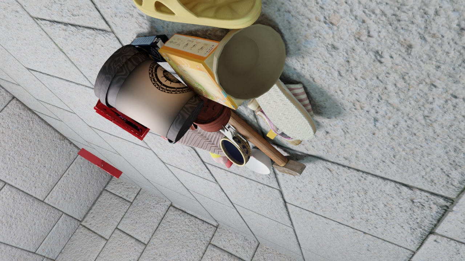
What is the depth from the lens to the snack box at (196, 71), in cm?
76.5
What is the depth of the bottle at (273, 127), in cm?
86.0
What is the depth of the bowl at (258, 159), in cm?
116.0
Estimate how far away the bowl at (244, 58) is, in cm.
65.5
